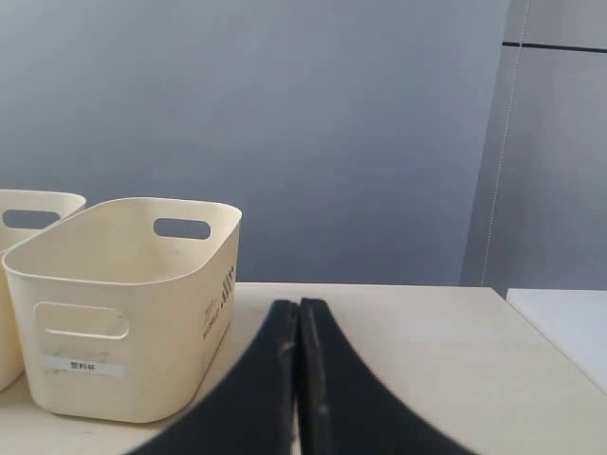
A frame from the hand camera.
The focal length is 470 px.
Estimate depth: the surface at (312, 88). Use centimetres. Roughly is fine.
I'd say 93 cm.
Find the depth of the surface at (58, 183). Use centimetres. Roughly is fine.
It's 94 cm away.
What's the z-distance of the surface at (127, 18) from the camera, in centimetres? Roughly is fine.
The camera is 87 cm from the surface at (127, 18).
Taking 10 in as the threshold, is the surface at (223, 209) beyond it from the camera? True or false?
True.
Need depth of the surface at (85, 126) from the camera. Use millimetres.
Estimated at 917 mm.
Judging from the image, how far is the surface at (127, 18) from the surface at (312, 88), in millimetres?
The distance is about 365 mm.
